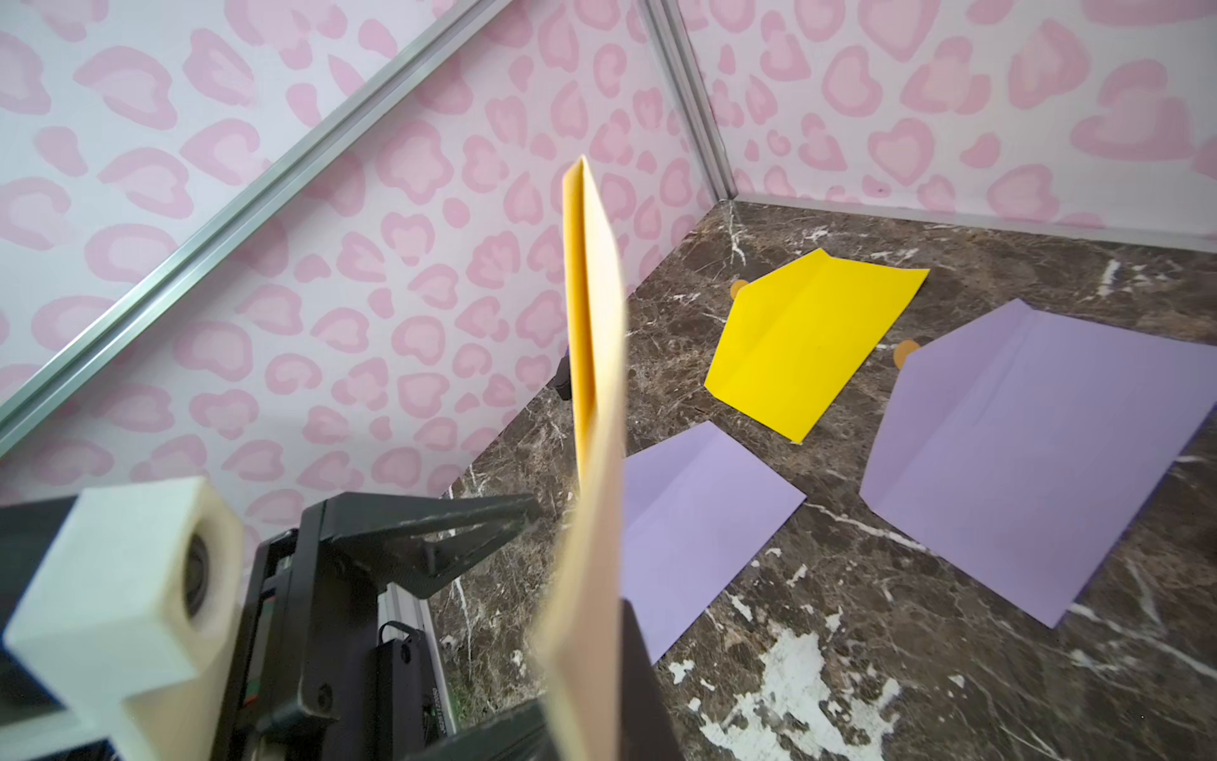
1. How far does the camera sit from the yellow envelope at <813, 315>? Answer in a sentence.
Seen from the camera, the yellow envelope at <813, 315> lies at a depth of 477mm.
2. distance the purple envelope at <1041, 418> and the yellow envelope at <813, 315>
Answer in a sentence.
In the real scene, the purple envelope at <1041, 418> and the yellow envelope at <813, 315> are separated by 208mm, point to point.
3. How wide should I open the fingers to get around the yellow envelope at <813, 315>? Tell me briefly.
Edge to edge, the yellow envelope at <813, 315> spans 144mm.
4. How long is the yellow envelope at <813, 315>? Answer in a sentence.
A ruler laid along the yellow envelope at <813, 315> would read about 212mm.
